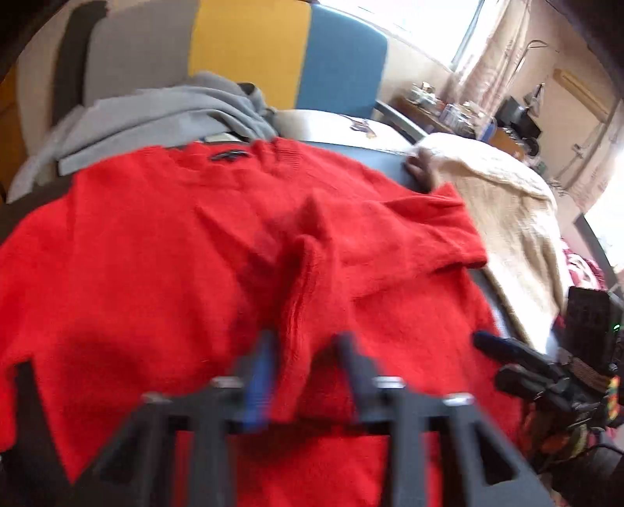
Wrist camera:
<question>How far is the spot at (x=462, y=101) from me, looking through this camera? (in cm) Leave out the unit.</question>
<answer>101.6</answer>
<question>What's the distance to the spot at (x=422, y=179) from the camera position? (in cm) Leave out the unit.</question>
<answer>34.8</answer>
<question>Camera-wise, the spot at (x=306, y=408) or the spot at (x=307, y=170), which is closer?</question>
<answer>spot at (x=306, y=408)</answer>
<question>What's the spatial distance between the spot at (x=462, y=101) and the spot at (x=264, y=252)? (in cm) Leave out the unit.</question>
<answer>171.4</answer>
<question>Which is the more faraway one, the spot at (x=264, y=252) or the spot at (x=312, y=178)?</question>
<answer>spot at (x=312, y=178)</answer>
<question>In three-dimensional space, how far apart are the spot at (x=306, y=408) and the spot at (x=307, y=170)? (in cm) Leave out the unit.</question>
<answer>24.0</answer>
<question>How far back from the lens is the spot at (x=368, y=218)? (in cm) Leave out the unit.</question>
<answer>21.9</answer>
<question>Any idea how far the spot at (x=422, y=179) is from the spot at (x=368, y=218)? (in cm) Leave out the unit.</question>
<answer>21.2</answer>
